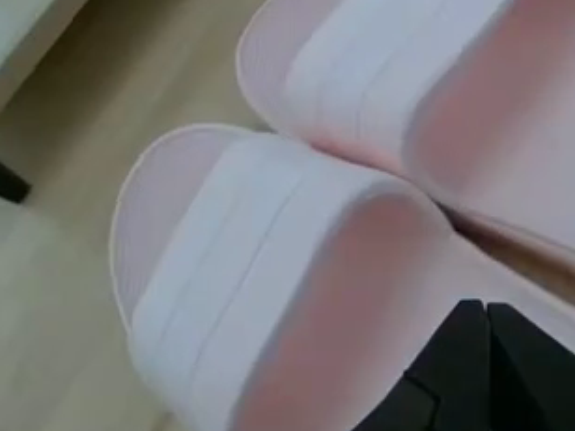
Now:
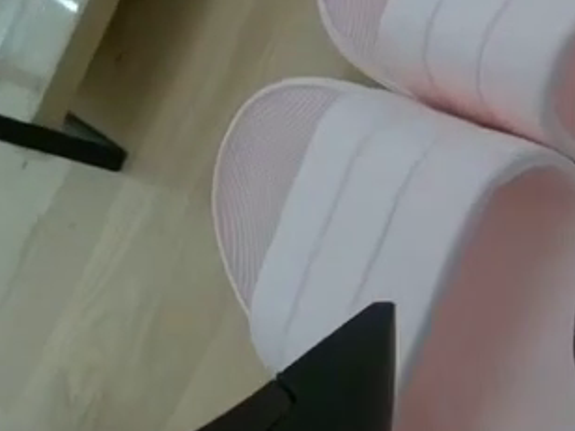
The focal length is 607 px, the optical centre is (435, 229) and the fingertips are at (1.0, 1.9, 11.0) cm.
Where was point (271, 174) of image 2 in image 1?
[169, 207]
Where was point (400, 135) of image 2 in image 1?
[285, 165]
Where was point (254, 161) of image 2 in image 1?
[155, 195]
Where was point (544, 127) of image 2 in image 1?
[406, 166]
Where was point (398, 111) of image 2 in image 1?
[286, 148]
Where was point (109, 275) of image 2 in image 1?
out of view
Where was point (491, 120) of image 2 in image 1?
[365, 160]
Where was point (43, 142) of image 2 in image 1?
out of view
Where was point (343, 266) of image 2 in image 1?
[221, 277]
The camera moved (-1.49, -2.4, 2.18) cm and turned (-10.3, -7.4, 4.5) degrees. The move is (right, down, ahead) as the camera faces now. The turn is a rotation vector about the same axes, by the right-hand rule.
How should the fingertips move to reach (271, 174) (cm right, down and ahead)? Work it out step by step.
Same point in image 1: (169, 207)
Lens distortion: small
Without the rotation = (169, 207) rotated by (10.3, 7.4, -4.5) degrees = (249, 117)
Disparity in y = 117 − 174 = -57 px
Pixels from centre = 117 − 229 = -112 px
Depth = (focal length × move down − pixels from centre × move ahead) / disparity = (607 × (-2.4) − (-112) × 2.18) / (-57) = (-1456.8 − (-244.16)) / (-57) = -1212.64 / (-57) = 21.3 cm
Right of the camera = (x − centre x) × depth / focal length = (271 − 435) × 21.3 / 607 = -5.8 cm
Down from the camera = (y − centre y) × depth / focal length = (174 − 229) × 21.3 / 607 = -1.9 cm
Offset = (right, down, depth) − fingertips = (-5.8, -1.9, 21.3) − (1.0, 1.9, 11.0) = (-6.8, -3.8, 10.3) cm
Would closing now pinch that exact spot? no
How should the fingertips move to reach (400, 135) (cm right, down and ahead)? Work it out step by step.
Same point in image 1: (285, 165)
Lens distortion: small
Without the rotation = (285, 165) rotated by (10.3, 7.4, -4.5) degrees = (354, 63)
Disparity in y = 63 − 135 = -72 px
Pixels from centre = 63 − 229 = -166 px
Depth = (focal length × move down − pixels from centre × move ahead) / disparity = (607 × (-2.4) − (-166) × 2.18) / (-72) = (-1456.8 − (-361.88)) / (-72) = -1094.92 / (-72) = 15.2 cm
Right of the camera = (x − centre x) × depth / focal length = (400 − 435) × 15.2 / 607 = -0.9 cm
Down from the camera = (y − centre y) × depth / focal length = (135 − 229) × 15.2 / 607 = -2.4 cm
Offset = (right, down, depth) − fingertips = (-0.9, -2.4, 15.2) − (1.0, 1.9, 11.0) = (-1.9, -4.3, 4.2) cm
Would closing now pinch that exact spot? no
